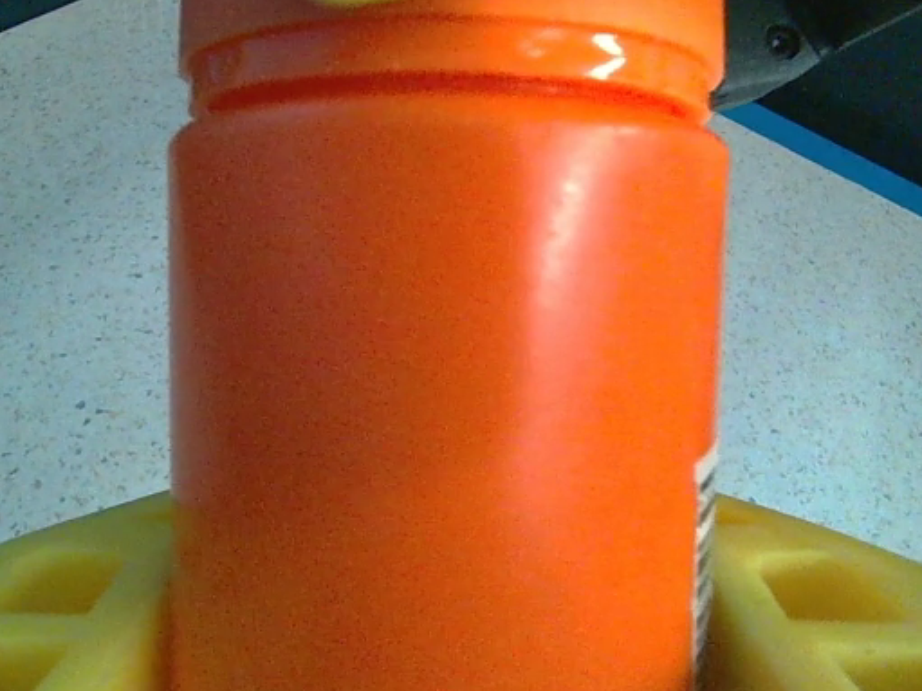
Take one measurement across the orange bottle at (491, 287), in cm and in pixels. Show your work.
True span ≈ 4.4 cm
Edge pixels: (172, 287), (719, 287)
Span in pixels = 719 − 172 = 547 px
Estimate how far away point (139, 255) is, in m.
0.380
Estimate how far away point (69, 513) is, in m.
0.289
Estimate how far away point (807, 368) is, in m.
0.427
